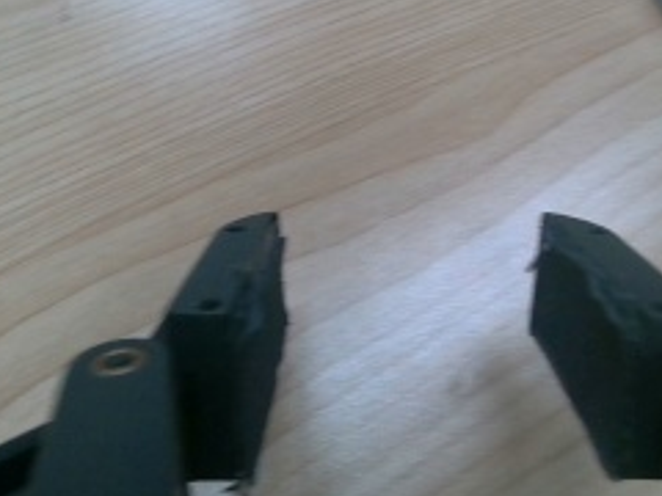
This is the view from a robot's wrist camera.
So how far away from us is pixel (641, 177) in this picture? 0.14 meters
From this vantage point, how far off is pixel (583, 478)? 0.11 meters
Depth of pixel (238, 345) from the viewer? 0.08 meters
How far does the camera sit from pixel (169, 271)? 0.13 meters
Say which is nearer to the lens: pixel (31, 301) or pixel (216, 362). Pixel (216, 362)
